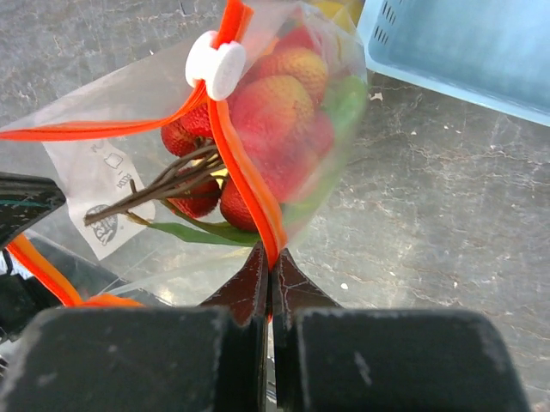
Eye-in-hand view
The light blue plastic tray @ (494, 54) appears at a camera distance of 0.260 m.
